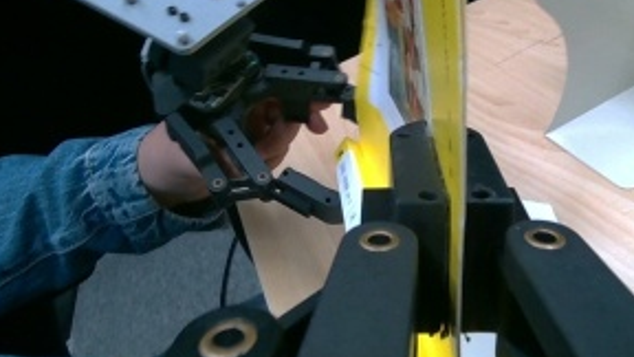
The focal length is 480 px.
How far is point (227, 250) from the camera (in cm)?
133.7
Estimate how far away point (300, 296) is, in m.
0.324
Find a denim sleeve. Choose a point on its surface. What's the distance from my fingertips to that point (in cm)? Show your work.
Where the fingertips would meet: at (428, 162), depth ≈ 11.2 cm
Denim sleeve: at (27, 214), depth ≈ 32.5 cm
Forward = object depth − fingertip depth = 32.5 − 11.2 = 21.3 cm
Right of the fingertips ≈ -25.8 cm
Down from the fingertips ≈ 5.2 cm
Straight-line distance = √(forward² + right² + down²) = √(21.3² + (-25.8)² + 5.2²) = 33.9 cm
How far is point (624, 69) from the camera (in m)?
0.392
